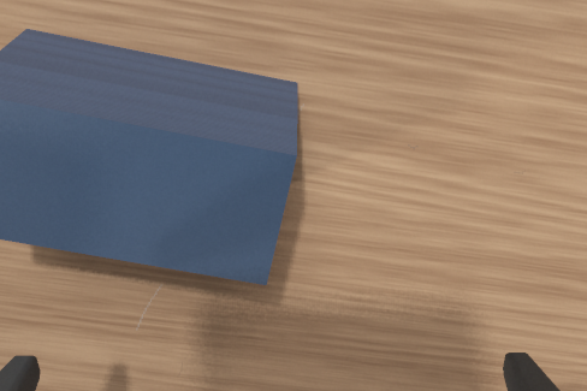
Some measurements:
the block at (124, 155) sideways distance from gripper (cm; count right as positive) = -2.3
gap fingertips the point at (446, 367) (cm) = 7.5
